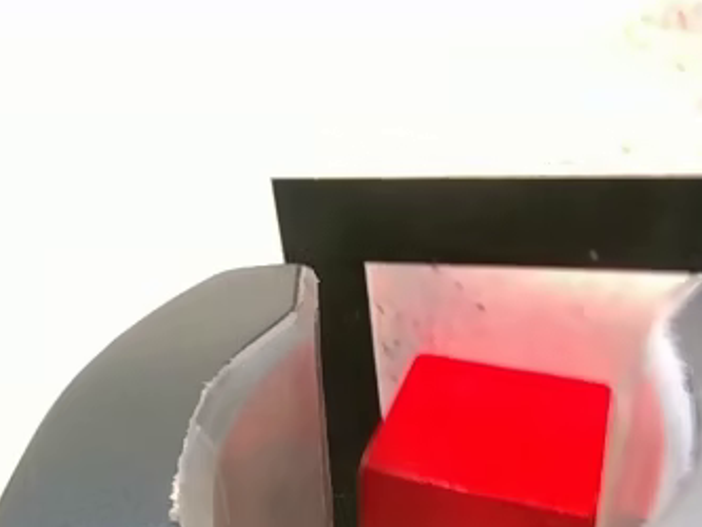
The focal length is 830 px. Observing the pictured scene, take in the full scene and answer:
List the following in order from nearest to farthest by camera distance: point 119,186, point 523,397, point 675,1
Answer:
1. point 675,1
2. point 523,397
3. point 119,186

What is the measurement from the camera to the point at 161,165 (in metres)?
0.176

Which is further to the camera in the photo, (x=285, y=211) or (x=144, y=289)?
(x=144, y=289)

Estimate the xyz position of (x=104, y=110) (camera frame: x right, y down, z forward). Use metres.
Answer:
(-0.052, -0.032, 0.174)

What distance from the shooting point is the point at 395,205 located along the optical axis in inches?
6.41

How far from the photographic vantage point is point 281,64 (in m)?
0.158

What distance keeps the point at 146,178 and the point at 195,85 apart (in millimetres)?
25

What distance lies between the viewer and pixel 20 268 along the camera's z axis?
0.201 meters

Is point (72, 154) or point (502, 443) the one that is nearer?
point (502, 443)

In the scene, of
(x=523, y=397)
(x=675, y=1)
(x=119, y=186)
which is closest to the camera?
(x=675, y=1)

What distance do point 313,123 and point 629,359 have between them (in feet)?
0.250

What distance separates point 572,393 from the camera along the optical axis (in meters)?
0.160

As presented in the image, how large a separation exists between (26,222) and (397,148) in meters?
0.094

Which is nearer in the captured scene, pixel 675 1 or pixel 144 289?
pixel 675 1

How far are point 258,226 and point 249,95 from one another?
0.090 ft

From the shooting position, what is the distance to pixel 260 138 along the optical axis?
6.54 inches

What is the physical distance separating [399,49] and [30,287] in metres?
0.112

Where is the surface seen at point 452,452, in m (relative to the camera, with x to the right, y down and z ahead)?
(0.018, 0.033, 0.144)

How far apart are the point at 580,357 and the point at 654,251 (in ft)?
0.085

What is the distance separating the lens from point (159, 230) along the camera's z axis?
0.601 ft

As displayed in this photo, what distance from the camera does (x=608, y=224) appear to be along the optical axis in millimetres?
152

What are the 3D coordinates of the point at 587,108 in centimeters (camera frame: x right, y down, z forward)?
(4.0, -2.6, 14.5)

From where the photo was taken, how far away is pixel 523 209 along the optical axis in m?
0.155
